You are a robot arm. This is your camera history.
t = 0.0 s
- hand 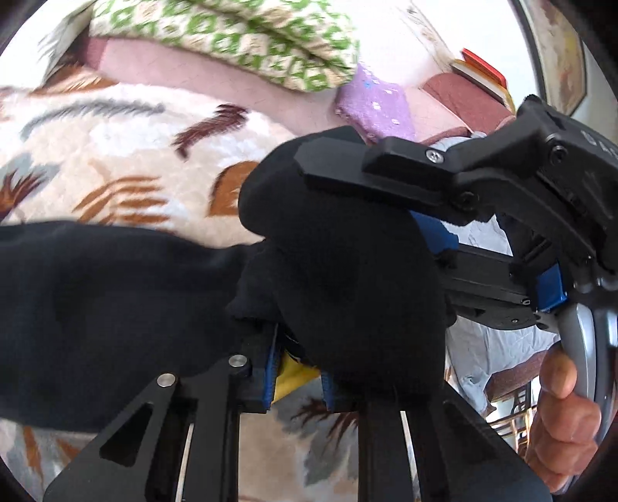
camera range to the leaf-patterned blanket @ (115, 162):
17.5 centimetres
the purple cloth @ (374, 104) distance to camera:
45.5 centimetres
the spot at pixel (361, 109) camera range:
43.7 centimetres
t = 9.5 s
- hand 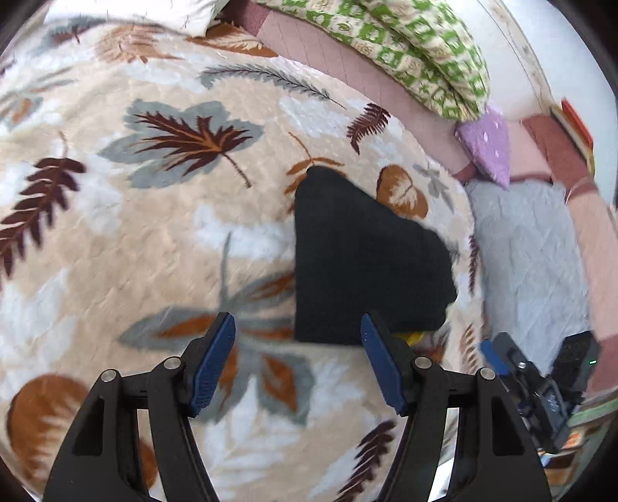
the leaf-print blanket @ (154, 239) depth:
14.9 centimetres
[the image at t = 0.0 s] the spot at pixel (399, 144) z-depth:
5.7 centimetres
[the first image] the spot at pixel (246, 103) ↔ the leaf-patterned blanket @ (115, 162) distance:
29.2 centimetres
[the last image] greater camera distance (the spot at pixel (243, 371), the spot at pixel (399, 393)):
the spot at pixel (243, 371)
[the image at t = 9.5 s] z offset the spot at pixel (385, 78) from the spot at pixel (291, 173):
11.9 centimetres
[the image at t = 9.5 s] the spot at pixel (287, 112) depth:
27.0 centimetres
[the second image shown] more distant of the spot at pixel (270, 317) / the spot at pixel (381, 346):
the spot at pixel (270, 317)
